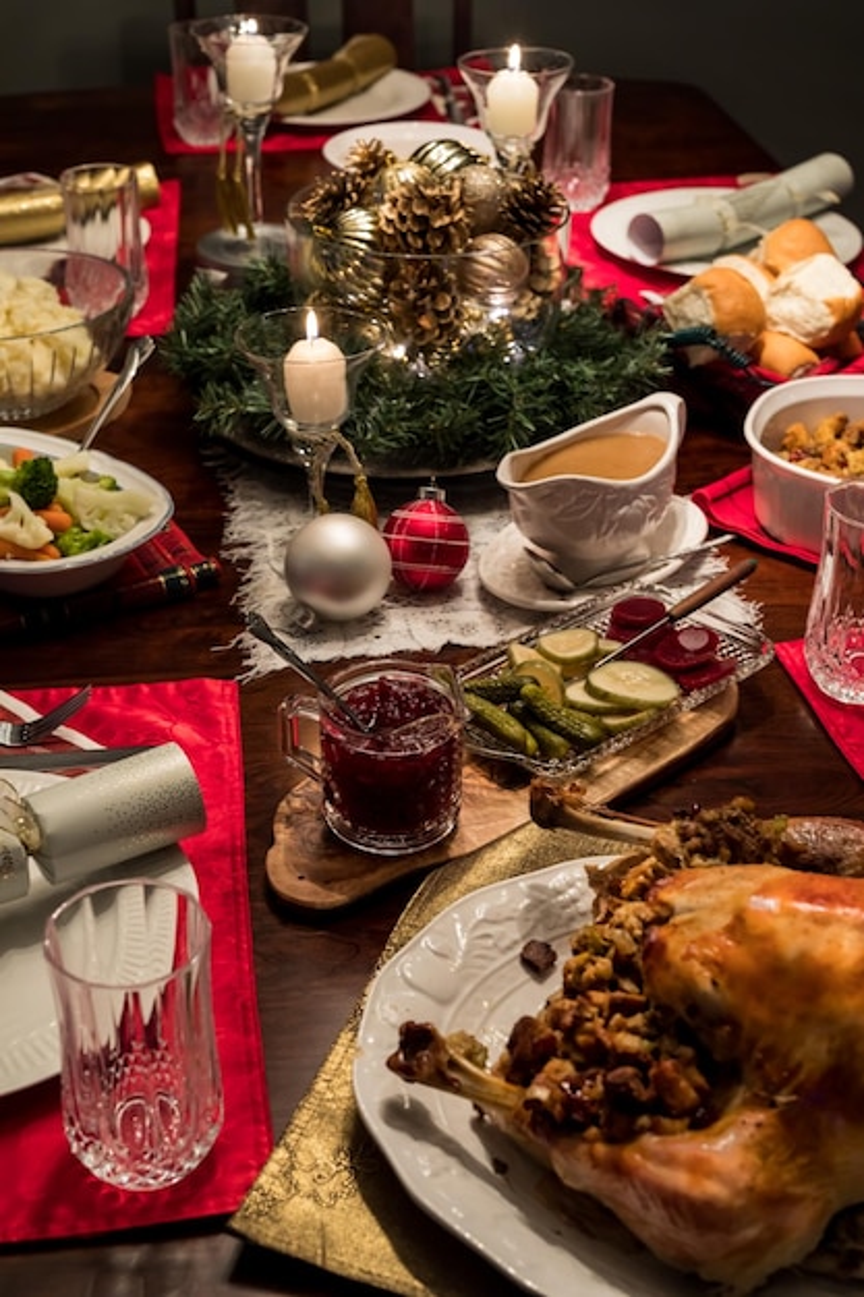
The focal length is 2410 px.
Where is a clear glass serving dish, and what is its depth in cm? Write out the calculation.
Position in the image: (599, 616)
Endpoints: (471, 724), (765, 637)
Apparent span = √((765 − 471)² + (724 − 637)²) = 307 px
Real span ≈ 19.6 cm
Distance = focal length × real span ÷ apparent span = 2410 × 19.6 ÷ 307 = 153.9 cm
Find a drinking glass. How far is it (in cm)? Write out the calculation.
Position in the image: (135, 1032)
Endpoints: (127, 879), (148, 1186)
Apparent span = √((148 − 127)² + (1186 − 879)²) = 308 px
Real span ≈ 14.7 cm
Distance = focal length × real span ÷ apparent span = 2410 × 14.7 ÷ 308 = 115.0 cm
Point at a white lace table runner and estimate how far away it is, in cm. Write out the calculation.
Position in the image: (398, 610)
Endpoints: (224, 552), (755, 610)
Apparent span = √((755 − 224)² + (610 − 552)²) = 534 px
Real span ≈ 36.3 cm
Distance = focal length × real span ÷ apparent span = 2410 × 36.3 ÷ 534 = 163.8 cm
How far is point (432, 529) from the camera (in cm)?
162.0
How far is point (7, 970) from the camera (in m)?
1.232
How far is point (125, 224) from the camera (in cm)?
207.9
